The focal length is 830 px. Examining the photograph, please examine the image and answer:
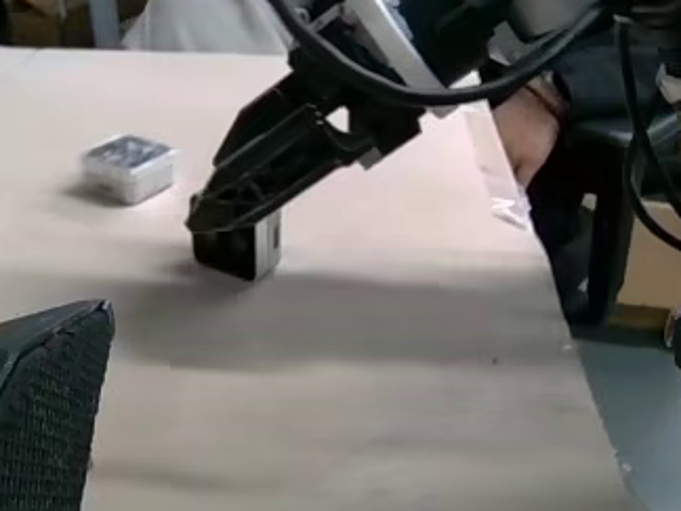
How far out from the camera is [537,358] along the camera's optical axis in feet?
1.128

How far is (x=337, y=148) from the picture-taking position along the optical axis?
327 mm

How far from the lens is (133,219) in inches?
17.47

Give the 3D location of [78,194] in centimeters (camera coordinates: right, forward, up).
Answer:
(-14.9, 46.7, 3.4)

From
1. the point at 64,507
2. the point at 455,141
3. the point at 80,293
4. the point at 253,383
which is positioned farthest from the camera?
the point at 455,141

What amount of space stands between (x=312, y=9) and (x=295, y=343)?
0.134 m

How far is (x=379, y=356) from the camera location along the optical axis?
1.122ft

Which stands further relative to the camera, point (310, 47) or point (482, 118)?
point (482, 118)

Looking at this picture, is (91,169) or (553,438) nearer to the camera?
(553,438)

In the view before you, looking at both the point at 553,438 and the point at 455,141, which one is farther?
the point at 455,141

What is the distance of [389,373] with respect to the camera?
0.332m

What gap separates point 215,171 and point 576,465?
180mm

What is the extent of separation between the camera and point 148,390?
0.317 meters

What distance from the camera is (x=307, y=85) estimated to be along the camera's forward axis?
0.327m

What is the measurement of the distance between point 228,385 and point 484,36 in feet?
0.542

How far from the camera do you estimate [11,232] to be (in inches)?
16.75

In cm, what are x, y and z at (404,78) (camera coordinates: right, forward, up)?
(2.4, 31.6, 6.6)

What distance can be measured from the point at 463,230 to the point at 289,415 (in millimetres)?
179

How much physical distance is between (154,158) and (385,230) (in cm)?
13.8

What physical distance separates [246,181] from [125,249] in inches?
4.25

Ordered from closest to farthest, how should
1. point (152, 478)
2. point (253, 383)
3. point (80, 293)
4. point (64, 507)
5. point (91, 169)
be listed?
point (64, 507) → point (152, 478) → point (253, 383) → point (80, 293) → point (91, 169)

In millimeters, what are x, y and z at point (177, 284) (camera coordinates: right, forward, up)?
(-76, 387, -14)

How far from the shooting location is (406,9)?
31.9 centimetres
